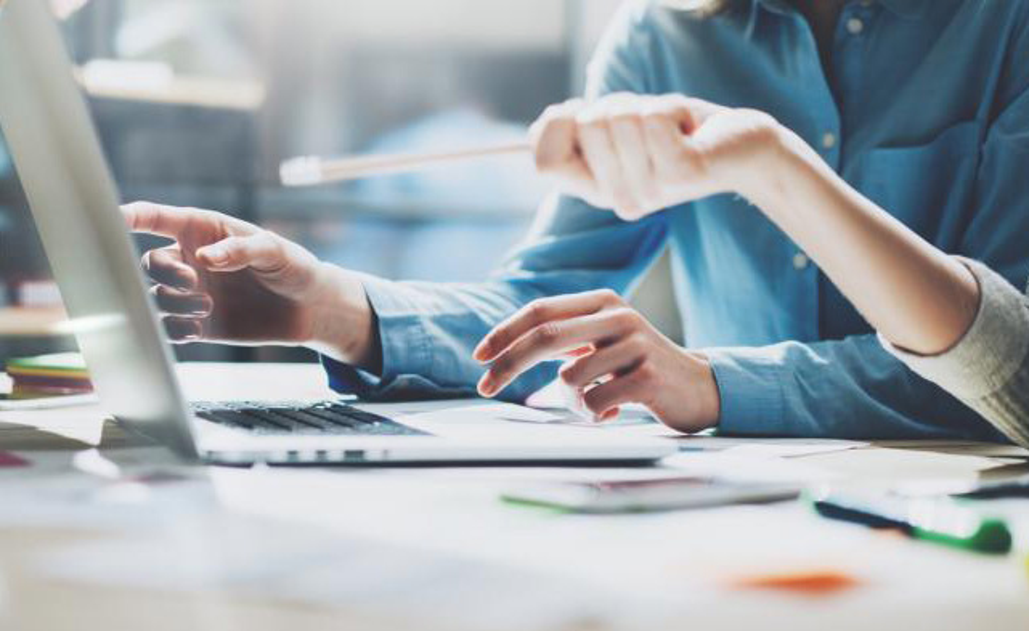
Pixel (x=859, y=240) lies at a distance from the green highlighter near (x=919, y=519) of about 29 cm.
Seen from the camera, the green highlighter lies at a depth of 67 cm.
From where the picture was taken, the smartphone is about 72 cm away.
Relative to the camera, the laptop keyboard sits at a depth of 89 cm.
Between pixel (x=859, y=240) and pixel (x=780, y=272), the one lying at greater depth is pixel (x=780, y=272).
